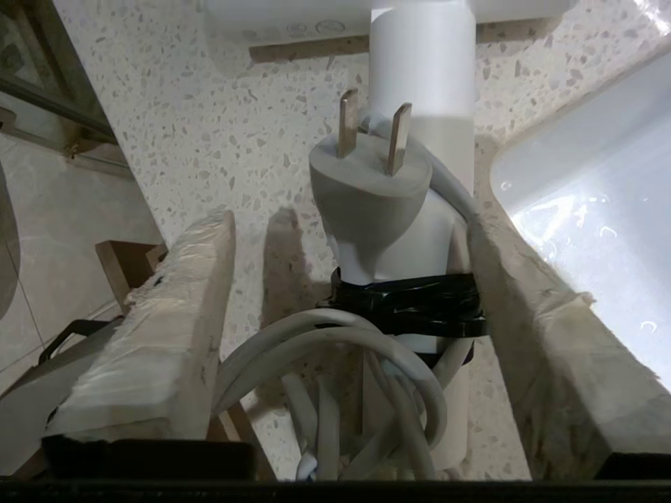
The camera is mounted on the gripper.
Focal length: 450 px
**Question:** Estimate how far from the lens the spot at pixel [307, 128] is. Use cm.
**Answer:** 20.9 centimeters

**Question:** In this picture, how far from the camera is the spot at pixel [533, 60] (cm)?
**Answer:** 19.8 centimeters

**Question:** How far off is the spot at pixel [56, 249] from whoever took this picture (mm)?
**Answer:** 1168 millimeters

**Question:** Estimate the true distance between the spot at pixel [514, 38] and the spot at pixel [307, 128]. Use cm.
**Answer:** 9.9 centimeters

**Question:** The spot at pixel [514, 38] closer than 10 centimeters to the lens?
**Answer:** no

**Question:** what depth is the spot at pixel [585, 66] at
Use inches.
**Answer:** 7.6 inches

